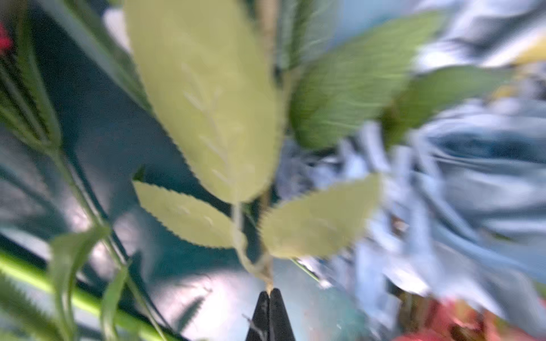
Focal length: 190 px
1. I'd like the distance from the camera to the spot at 203,211.
Roughly 79 mm
2. What's the depth of the spot at 119,126 in this frame?
Roughly 70 mm
3. Along the viewing direction, how far away is the spot at 153,313?
Roughly 92 mm
